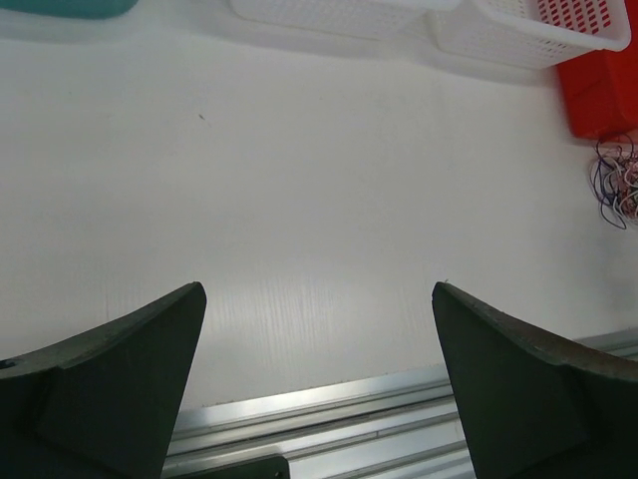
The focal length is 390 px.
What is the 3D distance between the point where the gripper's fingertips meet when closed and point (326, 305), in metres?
0.244

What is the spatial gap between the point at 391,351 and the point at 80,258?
30.2 cm

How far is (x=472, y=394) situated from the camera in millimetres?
111

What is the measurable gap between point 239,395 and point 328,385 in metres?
0.084

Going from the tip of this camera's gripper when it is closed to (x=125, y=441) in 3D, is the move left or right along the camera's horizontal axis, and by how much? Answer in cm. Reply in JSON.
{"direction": "left", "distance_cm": 4.4}

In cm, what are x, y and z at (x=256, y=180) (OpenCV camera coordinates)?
(-6.5, -6.5, 39.1)

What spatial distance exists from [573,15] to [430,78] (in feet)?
0.827

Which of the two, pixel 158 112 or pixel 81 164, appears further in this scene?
pixel 158 112

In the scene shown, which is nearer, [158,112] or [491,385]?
[491,385]

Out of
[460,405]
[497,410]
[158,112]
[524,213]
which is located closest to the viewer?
[497,410]

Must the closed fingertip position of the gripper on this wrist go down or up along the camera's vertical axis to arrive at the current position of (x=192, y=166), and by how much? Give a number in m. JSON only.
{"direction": "up", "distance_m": 0.093}

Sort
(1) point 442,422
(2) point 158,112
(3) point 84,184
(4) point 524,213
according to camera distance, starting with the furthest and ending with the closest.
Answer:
(4) point 524,213, (1) point 442,422, (2) point 158,112, (3) point 84,184

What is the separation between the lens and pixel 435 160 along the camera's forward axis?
47.6 centimetres

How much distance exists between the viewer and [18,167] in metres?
0.321

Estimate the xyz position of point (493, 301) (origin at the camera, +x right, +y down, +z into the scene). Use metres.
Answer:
(0.206, 0.067, 0.464)

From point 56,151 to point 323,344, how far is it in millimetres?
294

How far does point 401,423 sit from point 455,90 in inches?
16.29

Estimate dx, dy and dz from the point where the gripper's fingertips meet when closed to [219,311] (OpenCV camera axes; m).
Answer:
(-0.090, 0.042, 0.204)

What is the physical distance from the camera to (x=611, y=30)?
0.512m

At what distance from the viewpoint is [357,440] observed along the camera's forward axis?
37.3 centimetres

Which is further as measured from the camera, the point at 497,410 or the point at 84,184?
the point at 84,184

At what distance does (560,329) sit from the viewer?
0.493m

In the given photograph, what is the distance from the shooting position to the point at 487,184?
499 millimetres

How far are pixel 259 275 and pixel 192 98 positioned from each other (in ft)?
0.616

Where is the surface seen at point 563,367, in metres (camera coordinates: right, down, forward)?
(0.044, 0.022, 0.070)

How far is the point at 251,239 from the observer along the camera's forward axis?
0.376m

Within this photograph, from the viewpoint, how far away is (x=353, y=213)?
16.59 inches
